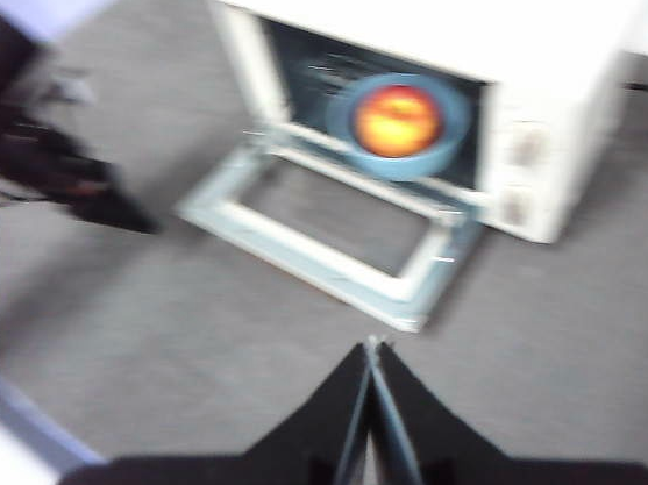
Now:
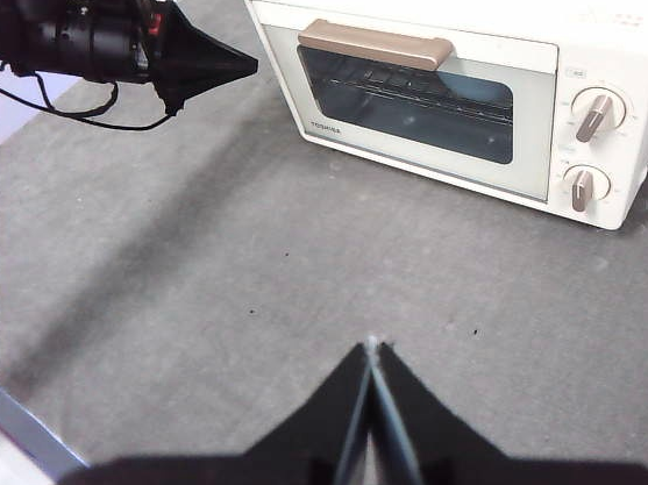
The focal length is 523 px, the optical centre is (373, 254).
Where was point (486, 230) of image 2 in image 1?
[433, 239]
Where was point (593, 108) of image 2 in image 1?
[528, 139]
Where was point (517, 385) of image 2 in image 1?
[452, 379]
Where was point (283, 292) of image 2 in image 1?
[241, 289]
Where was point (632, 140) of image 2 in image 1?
[558, 167]
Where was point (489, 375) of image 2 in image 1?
[428, 370]
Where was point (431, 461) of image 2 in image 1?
on the gripper
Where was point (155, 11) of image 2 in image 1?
moved
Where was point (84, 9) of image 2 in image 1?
moved
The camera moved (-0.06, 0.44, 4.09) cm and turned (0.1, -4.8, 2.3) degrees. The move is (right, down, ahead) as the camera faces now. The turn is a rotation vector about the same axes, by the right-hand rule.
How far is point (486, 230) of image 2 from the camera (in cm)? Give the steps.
In image 1: (433, 239)
Lens distortion: small
Without the rotation = (433, 239) rotated by (-0.1, 4.8, -2.3) degrees = (477, 236)
Shift in x = 477 - 486 = -9 px, too small to triangulate
Depth by eye: about 52.4 cm
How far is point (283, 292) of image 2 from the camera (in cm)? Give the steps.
In image 1: (241, 289)
Lens distortion: small
Without the rotation = (241, 289) rotated by (-0.1, 4.8, -2.3) degrees = (288, 294)
Shift in x = 288 - 283 = 5 px, too small to triangulate
Depth by eye: about 52.9 cm
